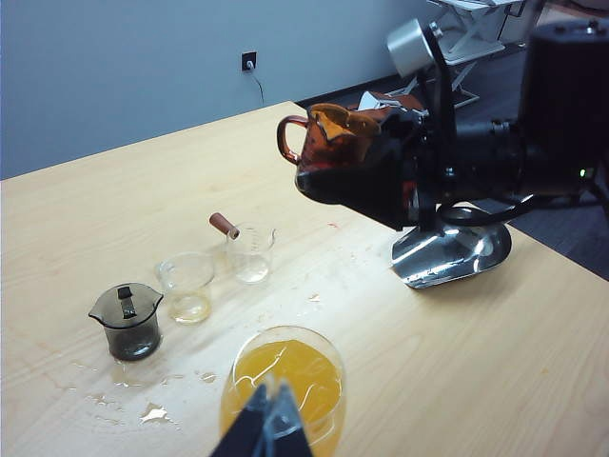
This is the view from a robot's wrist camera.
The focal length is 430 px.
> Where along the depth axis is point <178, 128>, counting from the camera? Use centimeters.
Approximately 220.5 centimeters.
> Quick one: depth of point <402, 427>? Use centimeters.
43.4 centimeters from the camera.
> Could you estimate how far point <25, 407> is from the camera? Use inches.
Somewhere near 15.9 inches.
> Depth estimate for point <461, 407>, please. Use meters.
Depth: 0.460 meters.
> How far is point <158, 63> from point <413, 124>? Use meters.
They're about 1.909 meters apart.
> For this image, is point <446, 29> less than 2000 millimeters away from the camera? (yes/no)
no
